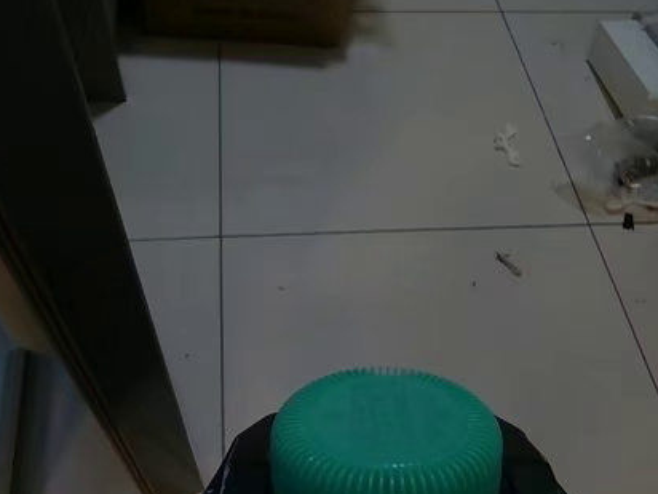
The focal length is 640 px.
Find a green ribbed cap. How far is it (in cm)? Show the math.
Location: (387, 456)
Edge pixels: (272, 478), (499, 478)
Size in the image = 499 - 272 = 227 px
True size ~ 2.4 cm
Depth = focal length * true size / size in the image = 640 * 2.4 / 227 = 6.8 cm
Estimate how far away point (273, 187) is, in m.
0.89
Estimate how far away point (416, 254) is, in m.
0.85
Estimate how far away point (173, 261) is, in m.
0.82
